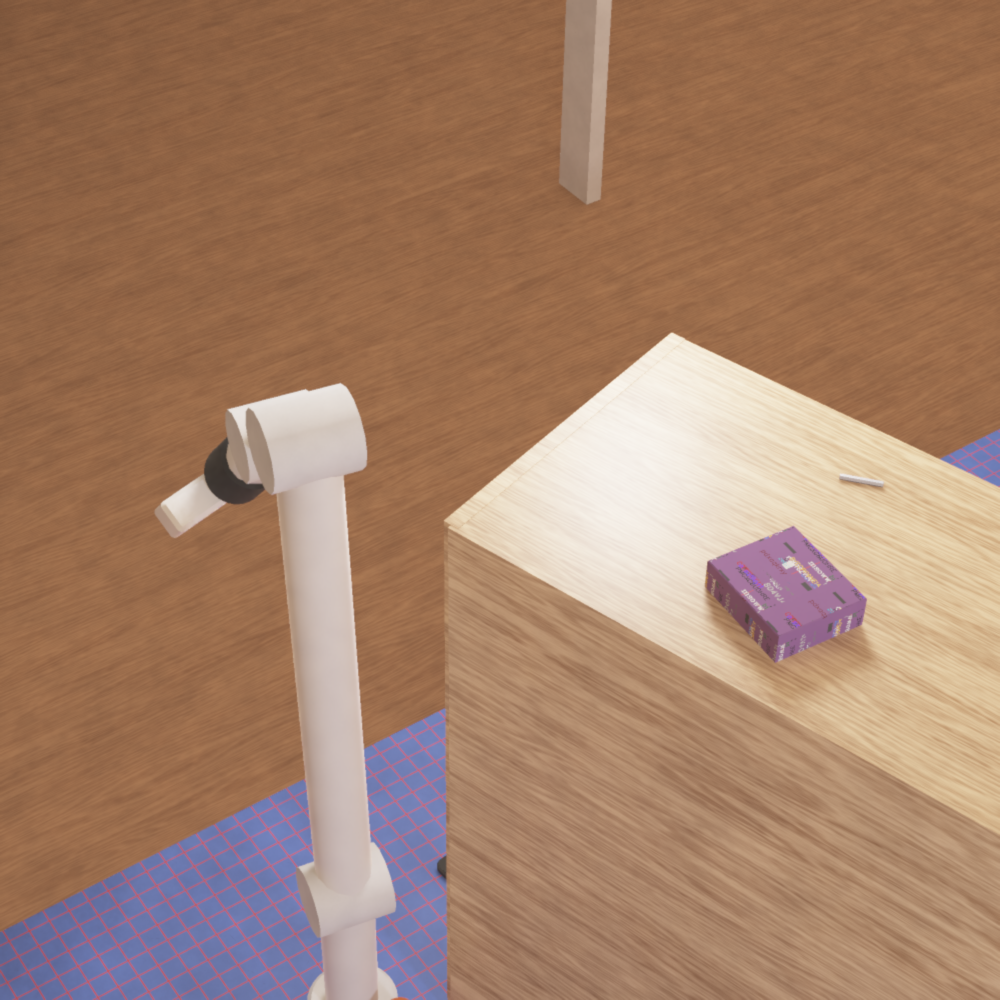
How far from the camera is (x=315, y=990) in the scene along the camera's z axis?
1.86m

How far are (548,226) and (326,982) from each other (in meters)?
2.49

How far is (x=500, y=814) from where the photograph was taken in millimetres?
1629

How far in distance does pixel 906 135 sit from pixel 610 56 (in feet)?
2.35

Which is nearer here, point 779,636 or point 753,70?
point 779,636

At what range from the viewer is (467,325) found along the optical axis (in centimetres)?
383.3

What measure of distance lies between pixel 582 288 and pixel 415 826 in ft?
6.68

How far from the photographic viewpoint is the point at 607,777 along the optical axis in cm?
150.1

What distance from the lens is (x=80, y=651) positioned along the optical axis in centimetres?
318.1

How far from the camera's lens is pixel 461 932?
70.07 inches

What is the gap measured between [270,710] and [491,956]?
137.2 cm

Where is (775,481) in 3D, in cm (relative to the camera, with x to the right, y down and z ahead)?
(20.8, -1.4, 150.2)

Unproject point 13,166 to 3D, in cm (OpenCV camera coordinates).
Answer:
(-103.3, -70.8, 422.5)

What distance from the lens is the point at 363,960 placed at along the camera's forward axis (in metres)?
1.78

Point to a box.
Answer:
(785, 593)

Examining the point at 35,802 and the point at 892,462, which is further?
the point at 35,802

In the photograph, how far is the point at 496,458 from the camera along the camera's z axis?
354.4 centimetres

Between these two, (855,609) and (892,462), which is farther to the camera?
(892,462)
